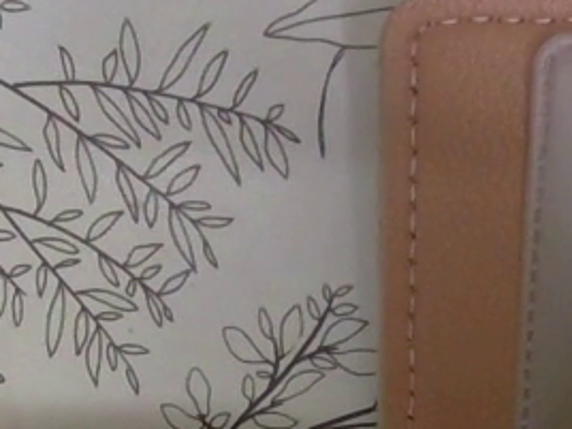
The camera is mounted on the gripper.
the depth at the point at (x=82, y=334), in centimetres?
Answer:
Approximately 9.8cm.
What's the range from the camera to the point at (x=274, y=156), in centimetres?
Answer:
Approximately 9.4cm.
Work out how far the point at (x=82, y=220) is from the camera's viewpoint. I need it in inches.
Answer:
Approximately 3.8in.
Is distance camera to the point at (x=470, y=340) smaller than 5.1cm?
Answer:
No.
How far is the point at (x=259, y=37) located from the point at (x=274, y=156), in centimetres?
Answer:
Approximately 1.3cm.
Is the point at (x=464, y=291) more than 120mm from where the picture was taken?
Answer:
No.
